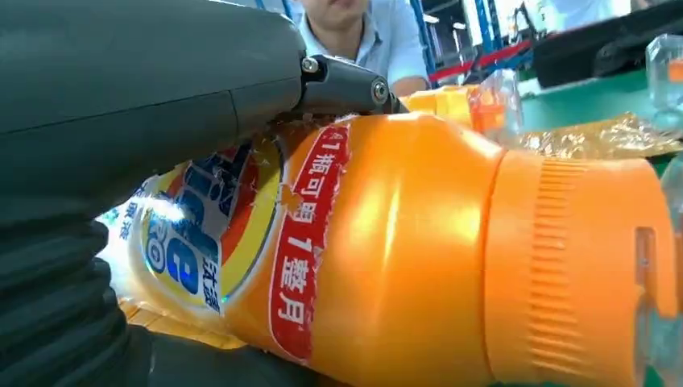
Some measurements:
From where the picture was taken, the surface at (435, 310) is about 9 centimetres away.
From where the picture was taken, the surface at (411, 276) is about 9 centimetres away.
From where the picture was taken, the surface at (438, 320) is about 9 centimetres away.
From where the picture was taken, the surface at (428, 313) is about 9 centimetres away.
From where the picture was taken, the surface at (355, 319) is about 10 centimetres away.
